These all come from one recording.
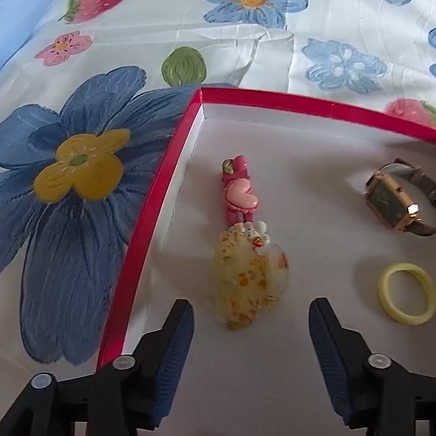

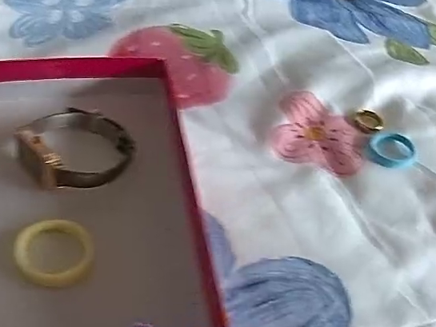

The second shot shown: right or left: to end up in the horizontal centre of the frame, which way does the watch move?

Right

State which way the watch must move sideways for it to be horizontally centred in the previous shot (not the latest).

Left

